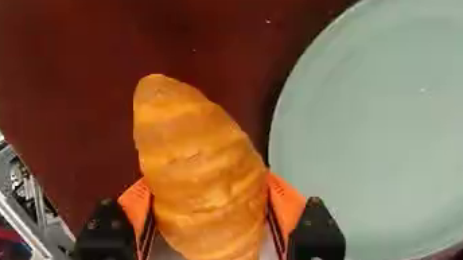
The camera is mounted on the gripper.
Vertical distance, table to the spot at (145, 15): 0.0 centimeters
